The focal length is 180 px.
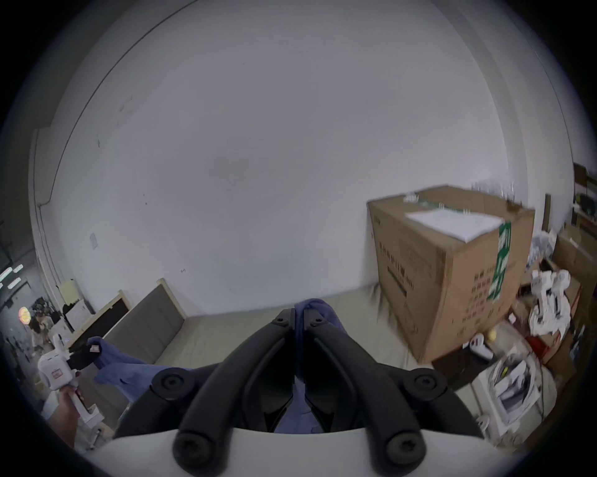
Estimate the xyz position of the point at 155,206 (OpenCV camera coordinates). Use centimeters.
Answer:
(-95.8, -21.7, 91.6)

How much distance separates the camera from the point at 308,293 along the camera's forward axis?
1061mm

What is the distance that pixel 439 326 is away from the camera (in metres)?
0.370

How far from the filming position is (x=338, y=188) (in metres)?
0.846

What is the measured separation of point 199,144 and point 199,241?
0.576 m

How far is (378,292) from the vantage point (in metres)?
0.918

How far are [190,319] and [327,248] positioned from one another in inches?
47.60

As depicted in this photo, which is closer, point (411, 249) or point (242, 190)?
point (411, 249)

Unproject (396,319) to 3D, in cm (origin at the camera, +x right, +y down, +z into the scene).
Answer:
(46.7, 38.0, 70.1)

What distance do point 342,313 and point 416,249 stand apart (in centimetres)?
56.6

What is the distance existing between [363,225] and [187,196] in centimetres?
101.8

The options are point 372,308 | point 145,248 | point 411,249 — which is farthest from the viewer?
point 145,248

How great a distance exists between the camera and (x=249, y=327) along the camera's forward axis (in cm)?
94.5

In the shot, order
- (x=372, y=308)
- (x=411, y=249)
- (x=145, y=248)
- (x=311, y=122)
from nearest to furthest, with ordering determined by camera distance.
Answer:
(x=411, y=249) < (x=311, y=122) < (x=372, y=308) < (x=145, y=248)

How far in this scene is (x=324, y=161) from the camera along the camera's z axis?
80.3cm

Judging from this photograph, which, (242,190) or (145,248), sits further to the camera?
(145,248)

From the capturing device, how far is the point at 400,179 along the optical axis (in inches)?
31.74

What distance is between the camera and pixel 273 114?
0.729 meters

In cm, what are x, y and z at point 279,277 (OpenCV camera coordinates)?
(-10.9, 22.6, 103.1)

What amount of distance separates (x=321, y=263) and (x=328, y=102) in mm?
866

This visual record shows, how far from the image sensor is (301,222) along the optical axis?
91.5 centimetres

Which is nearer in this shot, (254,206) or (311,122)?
(311,122)

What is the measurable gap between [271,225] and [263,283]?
1.242 feet
